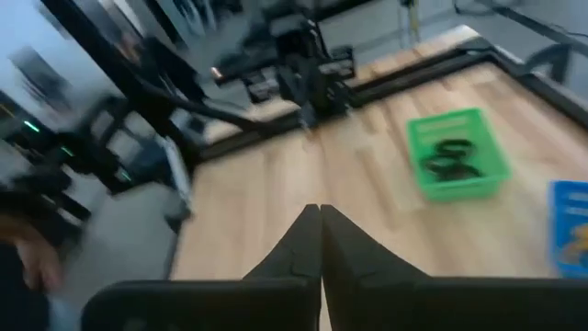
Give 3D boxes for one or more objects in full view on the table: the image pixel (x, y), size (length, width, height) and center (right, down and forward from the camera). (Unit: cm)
- green plastic bin: [469, 123], [15.5, 11.8, 5.6], [25.1, -1.3, 47.4] cm

